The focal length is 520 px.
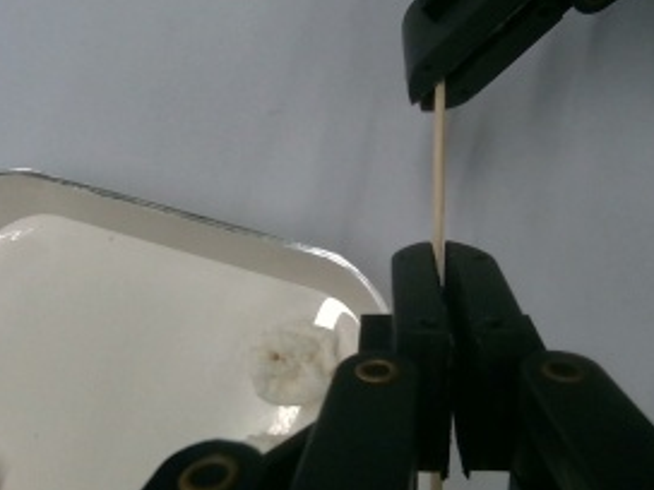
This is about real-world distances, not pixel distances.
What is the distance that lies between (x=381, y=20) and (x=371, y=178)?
6.1cm

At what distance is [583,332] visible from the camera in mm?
143

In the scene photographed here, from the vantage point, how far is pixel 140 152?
18.6 centimetres

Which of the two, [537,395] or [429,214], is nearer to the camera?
[537,395]

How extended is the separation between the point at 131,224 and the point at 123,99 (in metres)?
0.05

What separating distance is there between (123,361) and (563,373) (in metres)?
0.13

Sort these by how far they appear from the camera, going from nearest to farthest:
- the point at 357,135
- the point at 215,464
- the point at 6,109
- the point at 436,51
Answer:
the point at 215,464, the point at 436,51, the point at 357,135, the point at 6,109

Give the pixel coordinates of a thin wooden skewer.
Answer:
(438, 159)

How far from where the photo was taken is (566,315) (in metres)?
0.14

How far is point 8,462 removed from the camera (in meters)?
0.16

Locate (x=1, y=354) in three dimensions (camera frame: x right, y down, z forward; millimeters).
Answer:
(-99, 34, 169)

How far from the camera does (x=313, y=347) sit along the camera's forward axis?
14.8 cm

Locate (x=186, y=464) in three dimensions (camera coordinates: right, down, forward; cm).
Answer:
(-1.5, 2.4, 5.9)

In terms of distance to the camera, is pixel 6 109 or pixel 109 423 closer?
pixel 109 423

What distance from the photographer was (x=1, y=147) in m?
0.20

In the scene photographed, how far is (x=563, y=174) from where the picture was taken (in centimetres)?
15.7

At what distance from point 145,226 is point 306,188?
50 mm

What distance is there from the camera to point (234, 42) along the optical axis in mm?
193
